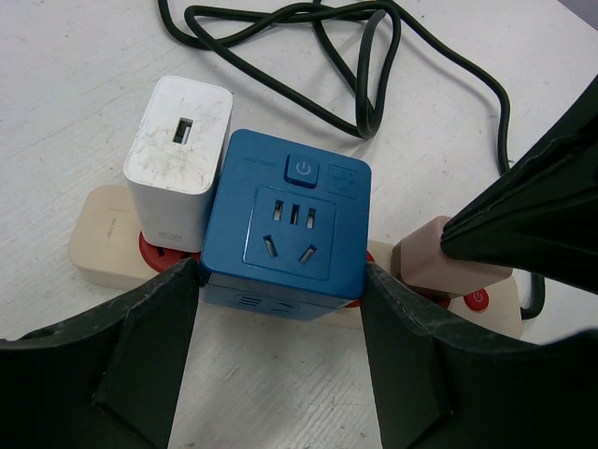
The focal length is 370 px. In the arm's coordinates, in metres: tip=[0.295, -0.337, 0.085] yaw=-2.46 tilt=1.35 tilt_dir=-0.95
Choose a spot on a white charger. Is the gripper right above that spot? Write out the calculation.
White charger: pixel (175, 158)
Going straight down, the gripper lands at: (278, 269)
Error right in the picture ~ -0.044 m
Error up in the picture ~ 0.031 m
Picture right, in the arm's axes = (cos(yaw), sin(yaw)) = (cos(-2.46), sin(-2.46)) = (-0.777, -0.630)
Picture up, in the arm's axes = (-sin(yaw), cos(yaw)) = (0.630, -0.777)
Move = error right * picture right + error up * picture up = -0.044 * (-0.777, -0.630) + 0.031 * (0.630, -0.777) = (0.054, 0.004) m
Target = tip + move = (0.295, -0.337) + (0.054, 0.004) = (0.349, -0.333) m
Length of the move = sqrt(0.054**2 + 0.004**2) = 0.054 m
Lined up (within 0.02 m)? 0.054 >= 0.02, so no
